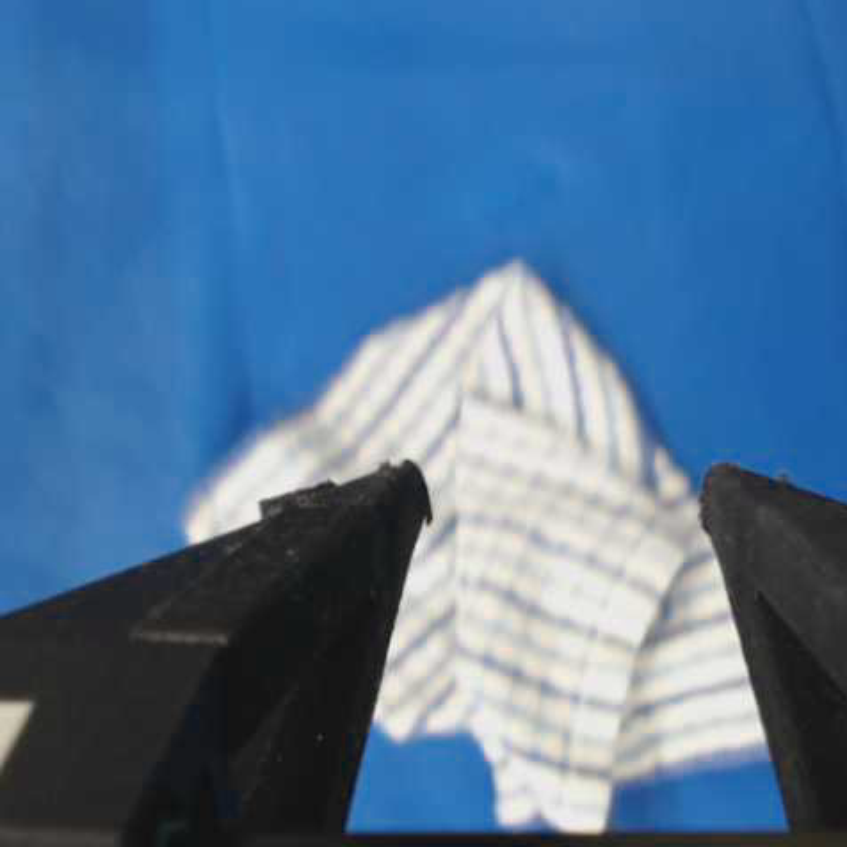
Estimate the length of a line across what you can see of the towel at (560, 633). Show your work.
Actual size ≈ 21.5 cm
Edges: (337, 378), (681, 771)
Size in pixels = sqrt((681 - 337)^2 + (771 - 378)^2) = 522 px
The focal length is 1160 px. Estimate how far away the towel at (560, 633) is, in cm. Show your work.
Distance = focal length * actual size / size in pixels = 1160 * 21.5 / 522 = 47.8 cm
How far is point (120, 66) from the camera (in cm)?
51.8
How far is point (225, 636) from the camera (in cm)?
9.0
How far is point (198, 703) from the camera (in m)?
0.08
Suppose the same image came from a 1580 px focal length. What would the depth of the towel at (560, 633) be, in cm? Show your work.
Distance = focal length * actual size / size in pixels = 1580 * 21.5 / 522 = 65.1 cm
